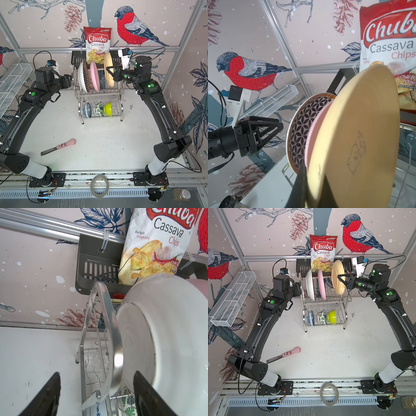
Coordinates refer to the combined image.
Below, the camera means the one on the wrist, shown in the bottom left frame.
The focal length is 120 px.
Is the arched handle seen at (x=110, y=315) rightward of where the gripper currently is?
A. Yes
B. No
A. Yes
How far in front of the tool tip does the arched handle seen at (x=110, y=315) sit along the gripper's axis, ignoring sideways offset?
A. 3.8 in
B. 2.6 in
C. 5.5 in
B. 2.6 in
